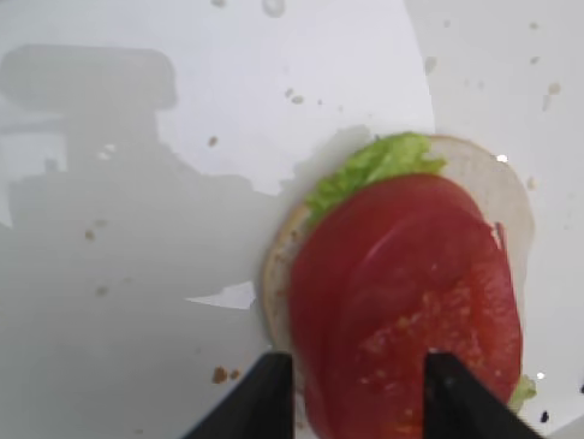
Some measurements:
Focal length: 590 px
The gap between the jaw tips and the lettuce leaf at 395,155 is about 6 cm.
The move that takes the tool tip to the tomato slice at 400,276, in its own frame, is 1 cm right, 1 cm up and 3 cm forward.
